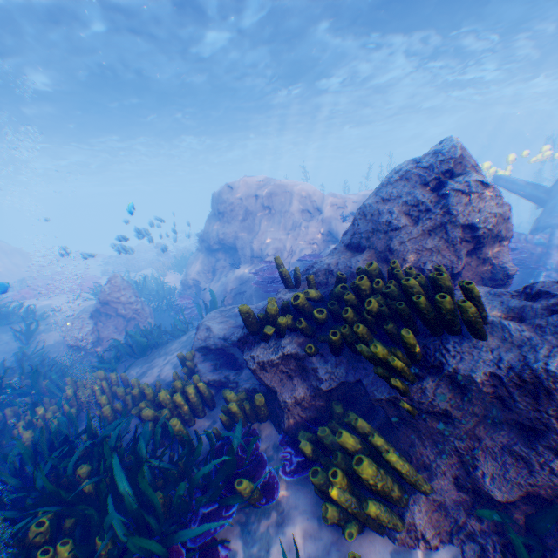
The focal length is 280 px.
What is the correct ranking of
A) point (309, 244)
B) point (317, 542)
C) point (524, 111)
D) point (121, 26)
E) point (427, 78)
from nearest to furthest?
1. point (317, 542)
2. point (309, 244)
3. point (121, 26)
4. point (427, 78)
5. point (524, 111)

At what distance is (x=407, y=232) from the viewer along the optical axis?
13.8 feet

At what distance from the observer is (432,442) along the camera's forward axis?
2957mm

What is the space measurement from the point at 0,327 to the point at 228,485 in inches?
487

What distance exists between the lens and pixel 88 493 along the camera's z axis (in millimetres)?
3156

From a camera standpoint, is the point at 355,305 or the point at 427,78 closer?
the point at 355,305

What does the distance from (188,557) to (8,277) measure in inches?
987

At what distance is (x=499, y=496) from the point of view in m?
2.55

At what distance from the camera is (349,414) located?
344cm

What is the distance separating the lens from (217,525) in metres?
3.07

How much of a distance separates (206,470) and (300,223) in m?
10.2

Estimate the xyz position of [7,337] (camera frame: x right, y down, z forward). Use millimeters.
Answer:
(-9909, 2147, 10180)

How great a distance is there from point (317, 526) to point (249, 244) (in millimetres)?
10497

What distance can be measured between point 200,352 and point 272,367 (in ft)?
8.52

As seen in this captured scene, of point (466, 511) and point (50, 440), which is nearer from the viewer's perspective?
point (466, 511)

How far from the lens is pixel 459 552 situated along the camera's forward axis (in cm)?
257

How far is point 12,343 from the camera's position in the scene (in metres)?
9.98

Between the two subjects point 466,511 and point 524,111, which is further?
point 524,111

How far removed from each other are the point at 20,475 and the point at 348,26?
20.3 m

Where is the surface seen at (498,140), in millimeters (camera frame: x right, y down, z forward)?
(28957, -18249, 36844)

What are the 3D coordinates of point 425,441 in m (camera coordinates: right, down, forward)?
(1.57, 1.75, 3.00)

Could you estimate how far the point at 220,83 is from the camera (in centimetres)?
1919

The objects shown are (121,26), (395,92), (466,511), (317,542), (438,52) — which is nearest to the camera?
(466,511)
